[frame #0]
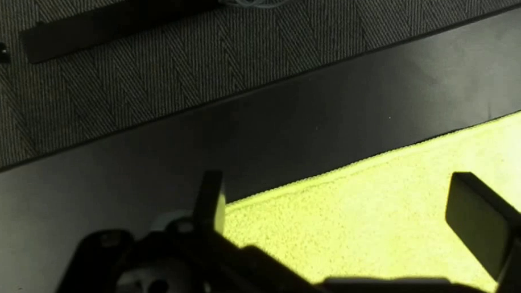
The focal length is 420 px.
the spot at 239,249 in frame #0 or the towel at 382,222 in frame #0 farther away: towel at 382,222 in frame #0
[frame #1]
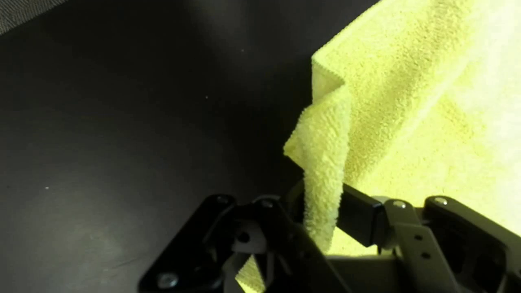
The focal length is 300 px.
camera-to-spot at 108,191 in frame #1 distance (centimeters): 18.6
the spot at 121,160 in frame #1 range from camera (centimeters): 18.3
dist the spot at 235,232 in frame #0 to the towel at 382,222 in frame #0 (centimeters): 9.8
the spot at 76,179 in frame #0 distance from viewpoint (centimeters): 25.8
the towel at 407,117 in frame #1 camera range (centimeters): 17.3
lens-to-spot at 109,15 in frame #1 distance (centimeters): 16.9
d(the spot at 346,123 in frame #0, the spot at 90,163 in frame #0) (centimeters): 16.3
